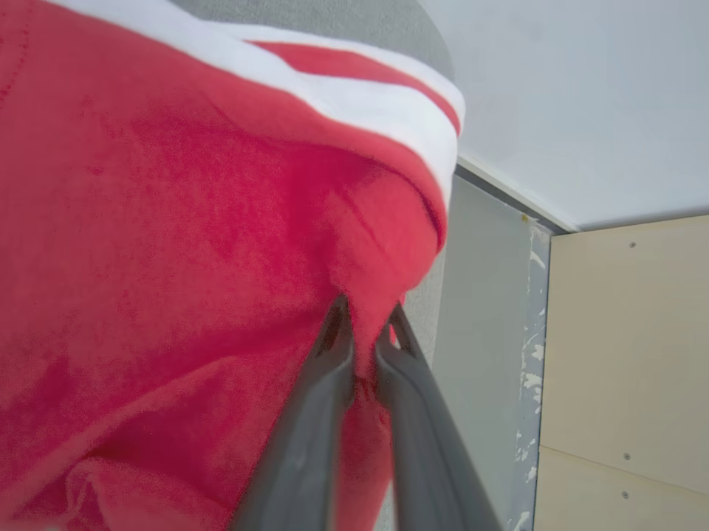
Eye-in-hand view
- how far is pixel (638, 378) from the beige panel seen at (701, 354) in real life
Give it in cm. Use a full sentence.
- Pixel (638, 378) lies at a distance from the beige panel seen at (701, 354) of about 13.4 cm.
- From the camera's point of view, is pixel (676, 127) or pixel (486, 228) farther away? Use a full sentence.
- Given pixel (486, 228) and pixel (676, 127), the farther one from the lens is pixel (486, 228).
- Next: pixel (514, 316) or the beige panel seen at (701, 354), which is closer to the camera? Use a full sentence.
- Between the beige panel seen at (701, 354) and pixel (514, 316), the nearer to the camera turns out to be the beige panel seen at (701, 354).
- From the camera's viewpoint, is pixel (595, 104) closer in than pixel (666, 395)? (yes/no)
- yes
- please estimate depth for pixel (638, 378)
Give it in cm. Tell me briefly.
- Looking through the camera, pixel (638, 378) is about 70.5 cm away.
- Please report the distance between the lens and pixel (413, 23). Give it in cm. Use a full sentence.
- Seen from the camera, pixel (413, 23) lies at a depth of 30.0 cm.
